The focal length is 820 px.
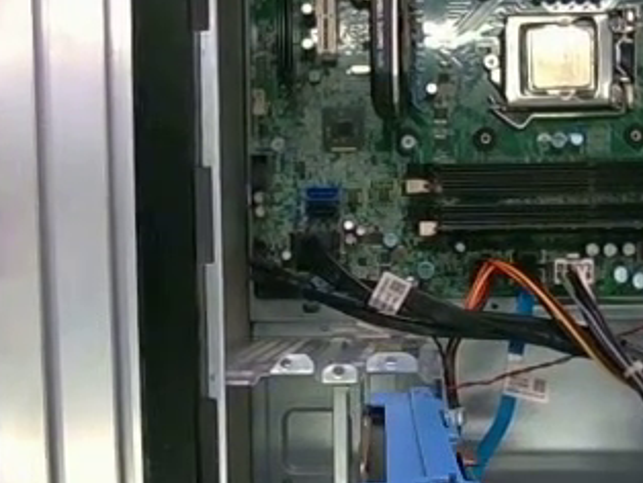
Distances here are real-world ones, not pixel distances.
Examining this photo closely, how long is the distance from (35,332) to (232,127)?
175 millimetres

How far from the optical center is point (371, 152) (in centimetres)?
42.1

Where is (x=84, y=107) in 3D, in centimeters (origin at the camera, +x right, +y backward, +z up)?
(-13.0, -46.1, 7.3)

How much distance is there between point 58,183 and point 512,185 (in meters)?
0.25

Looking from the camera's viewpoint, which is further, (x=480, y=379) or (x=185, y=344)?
(x=480, y=379)

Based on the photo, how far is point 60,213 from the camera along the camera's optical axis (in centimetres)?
46.2

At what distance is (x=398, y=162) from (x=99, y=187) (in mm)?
167

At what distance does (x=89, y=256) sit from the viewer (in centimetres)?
45.8

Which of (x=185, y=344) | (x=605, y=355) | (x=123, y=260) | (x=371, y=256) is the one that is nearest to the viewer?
(x=185, y=344)

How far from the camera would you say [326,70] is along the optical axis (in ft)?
1.39

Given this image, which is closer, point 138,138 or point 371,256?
point 138,138

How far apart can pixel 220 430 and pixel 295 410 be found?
16.8 cm

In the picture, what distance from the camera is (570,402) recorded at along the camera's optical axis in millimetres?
426

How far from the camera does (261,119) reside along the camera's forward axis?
428 millimetres

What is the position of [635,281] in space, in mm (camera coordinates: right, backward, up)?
(158, -398, -20)

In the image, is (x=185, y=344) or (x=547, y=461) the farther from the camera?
(x=547, y=461)

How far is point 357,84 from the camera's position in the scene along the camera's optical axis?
0.42 metres

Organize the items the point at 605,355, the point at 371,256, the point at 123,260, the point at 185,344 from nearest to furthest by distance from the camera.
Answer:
1. the point at 185,344
2. the point at 605,355
3. the point at 371,256
4. the point at 123,260

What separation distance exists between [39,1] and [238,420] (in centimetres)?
25.8

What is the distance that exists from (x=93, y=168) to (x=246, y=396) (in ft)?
0.50

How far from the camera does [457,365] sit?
14.63 inches

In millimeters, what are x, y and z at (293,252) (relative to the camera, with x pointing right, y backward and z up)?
(-14, -417, -6)

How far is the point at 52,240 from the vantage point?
462mm
